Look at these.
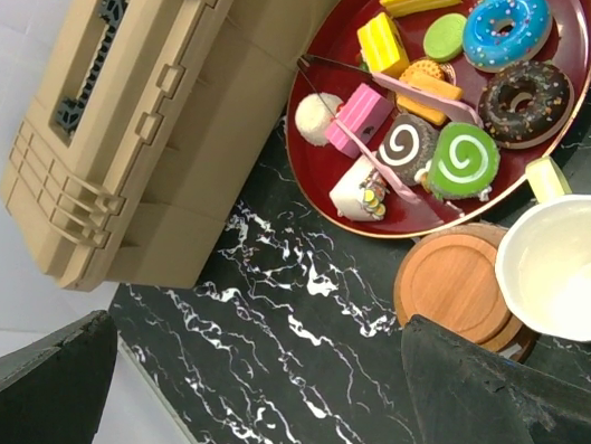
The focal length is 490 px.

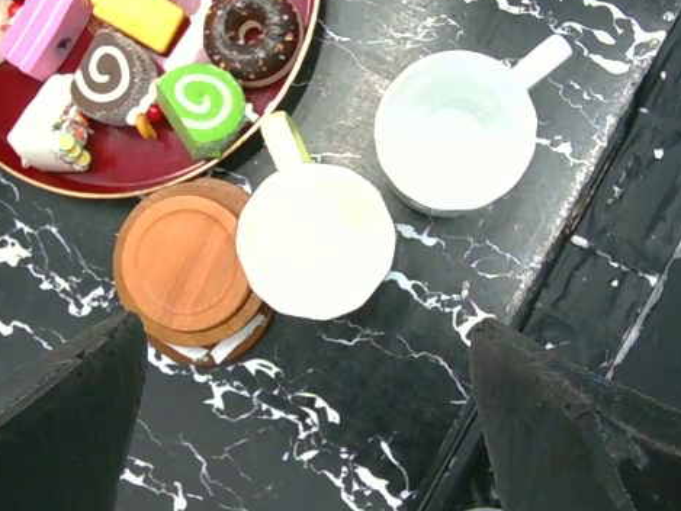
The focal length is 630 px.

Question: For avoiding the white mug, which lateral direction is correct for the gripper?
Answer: left

